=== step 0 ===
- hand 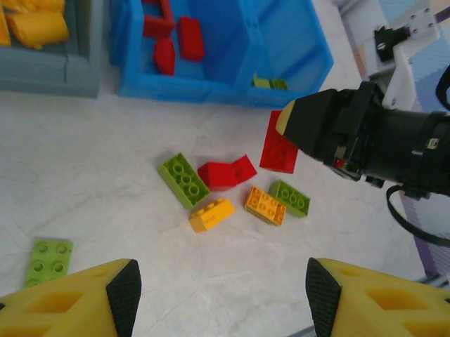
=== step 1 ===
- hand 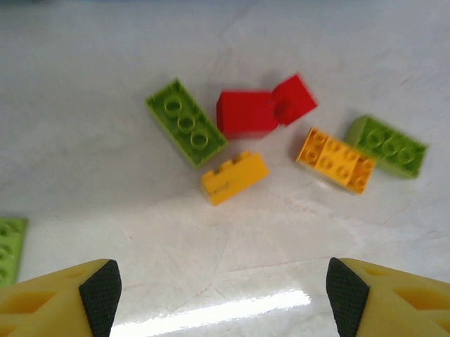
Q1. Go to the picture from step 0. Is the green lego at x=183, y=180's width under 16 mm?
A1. Nope.

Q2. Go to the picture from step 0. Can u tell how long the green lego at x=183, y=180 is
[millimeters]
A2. I'd guess 64 mm.

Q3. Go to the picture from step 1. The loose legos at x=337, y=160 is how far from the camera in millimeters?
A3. About 226 mm.

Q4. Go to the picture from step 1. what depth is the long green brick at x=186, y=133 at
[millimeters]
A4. The camera is 209 mm from the long green brick at x=186, y=133.

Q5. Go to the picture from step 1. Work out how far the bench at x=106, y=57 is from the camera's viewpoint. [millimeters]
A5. Its depth is about 225 mm.

